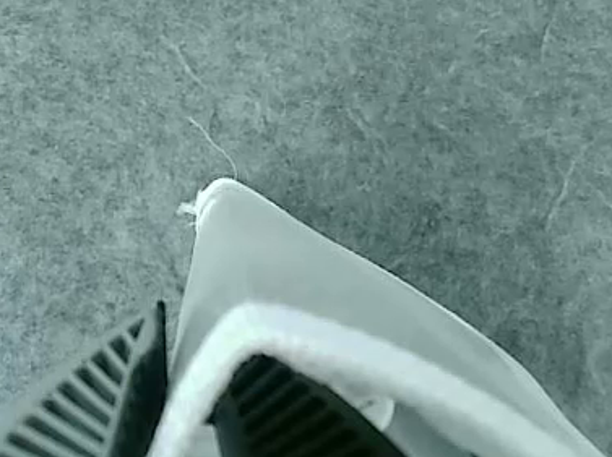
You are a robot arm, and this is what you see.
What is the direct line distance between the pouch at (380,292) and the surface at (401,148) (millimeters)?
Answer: 72
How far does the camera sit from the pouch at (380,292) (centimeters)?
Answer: 29.7
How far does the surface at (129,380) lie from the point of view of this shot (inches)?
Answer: 4.4
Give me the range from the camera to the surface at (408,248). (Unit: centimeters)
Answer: 32.1
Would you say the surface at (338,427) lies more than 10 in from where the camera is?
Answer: No.
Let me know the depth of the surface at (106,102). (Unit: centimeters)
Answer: 30.9
